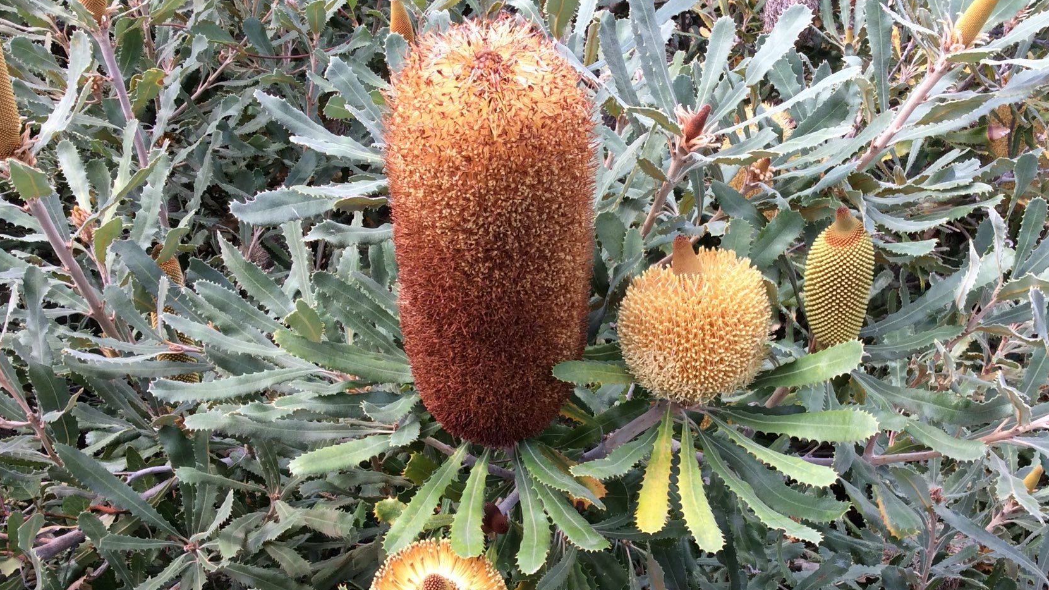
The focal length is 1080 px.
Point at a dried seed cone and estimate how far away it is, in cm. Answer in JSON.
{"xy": [491, 222], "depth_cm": 43.5}
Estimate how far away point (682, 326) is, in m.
0.472
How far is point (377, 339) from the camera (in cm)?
54.5
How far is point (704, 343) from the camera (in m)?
0.473
